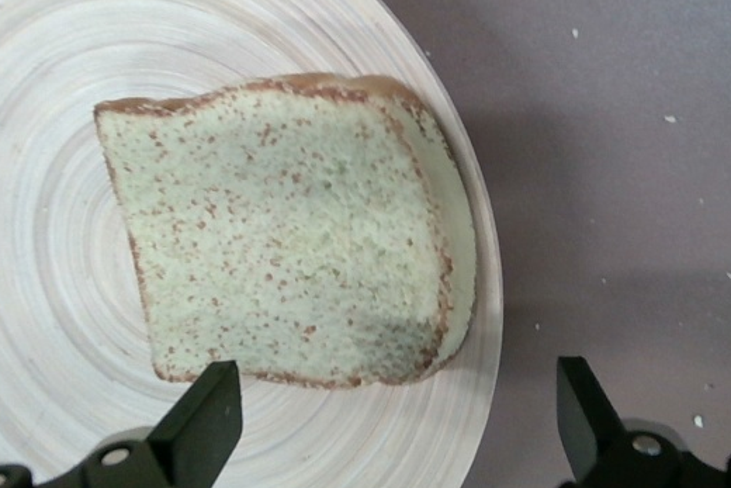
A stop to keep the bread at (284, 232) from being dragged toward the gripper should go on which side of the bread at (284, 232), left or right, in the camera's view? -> Right
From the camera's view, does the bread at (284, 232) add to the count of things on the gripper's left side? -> Yes
